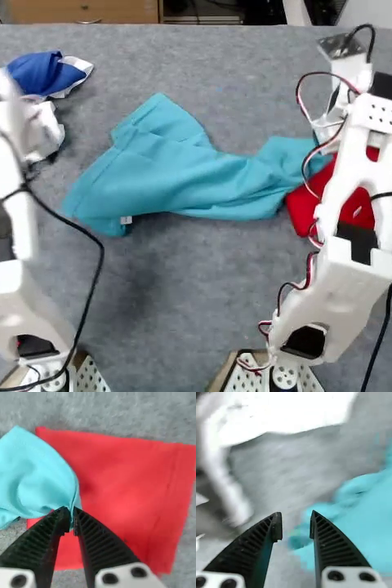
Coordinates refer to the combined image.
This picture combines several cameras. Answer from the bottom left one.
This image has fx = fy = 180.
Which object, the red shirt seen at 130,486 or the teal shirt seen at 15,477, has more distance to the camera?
red shirt
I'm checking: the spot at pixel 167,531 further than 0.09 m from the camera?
Yes
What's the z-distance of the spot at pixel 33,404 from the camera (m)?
0.175
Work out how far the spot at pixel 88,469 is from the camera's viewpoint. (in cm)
18.3
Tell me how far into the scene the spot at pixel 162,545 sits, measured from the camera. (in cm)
20.5
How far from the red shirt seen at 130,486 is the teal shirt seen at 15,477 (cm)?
10.9
